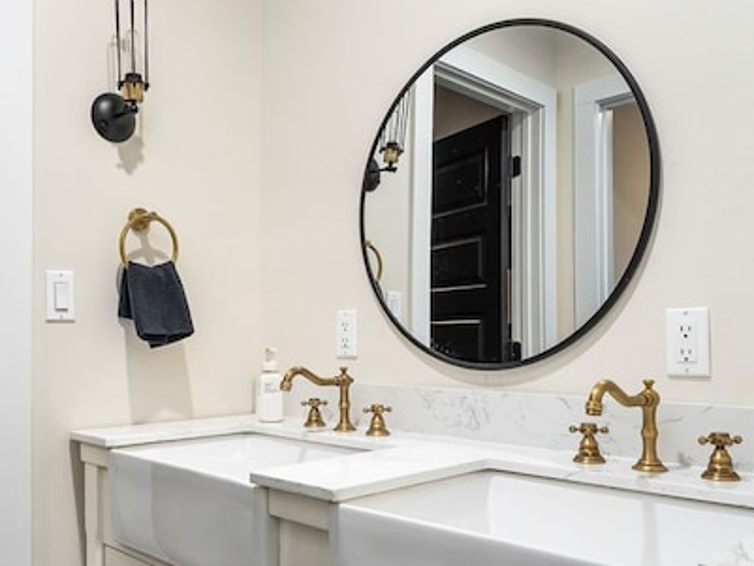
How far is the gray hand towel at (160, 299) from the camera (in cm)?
180.8
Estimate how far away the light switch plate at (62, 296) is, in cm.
171.8
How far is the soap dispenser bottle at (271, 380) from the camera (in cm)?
192.8
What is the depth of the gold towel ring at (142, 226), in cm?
186.2
